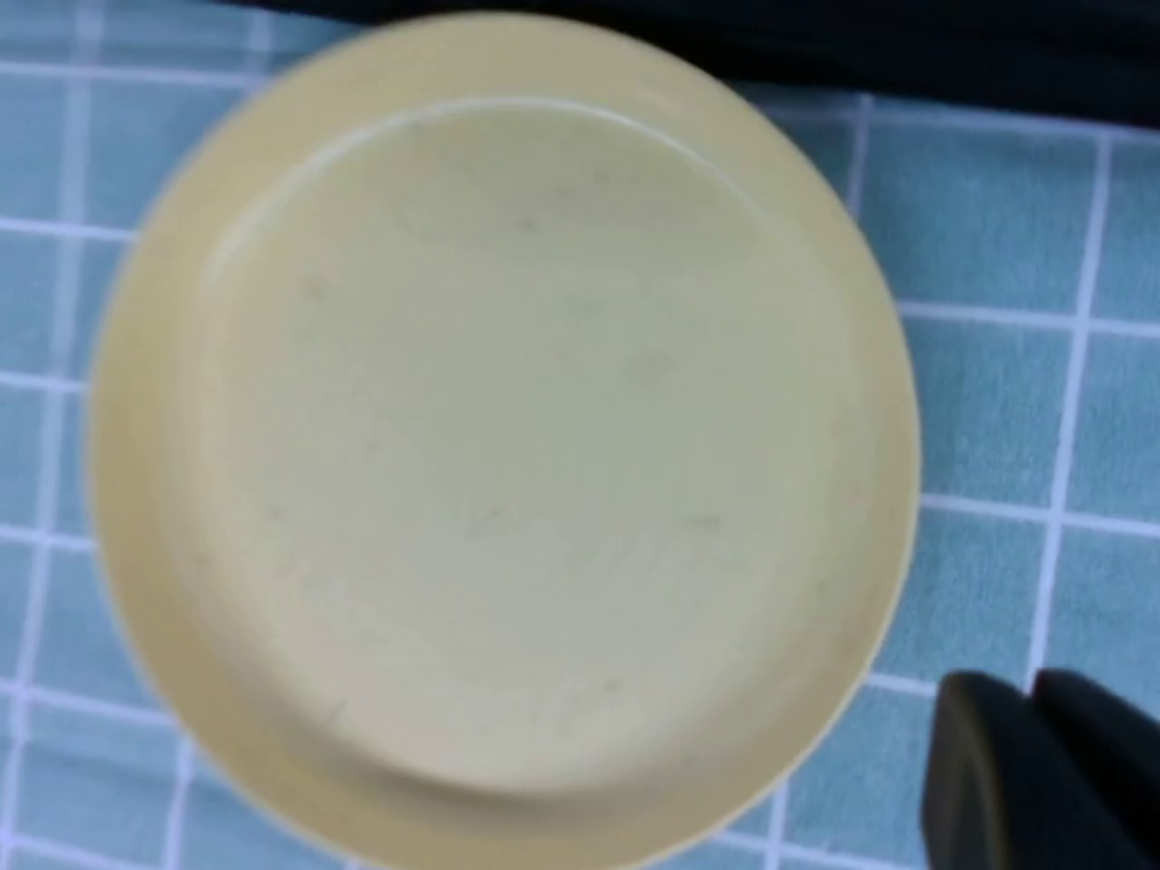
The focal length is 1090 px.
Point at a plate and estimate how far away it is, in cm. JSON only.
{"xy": [501, 435], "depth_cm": 26.7}
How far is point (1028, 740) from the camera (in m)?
0.096
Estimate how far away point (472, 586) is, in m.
0.270
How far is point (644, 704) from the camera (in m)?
0.260
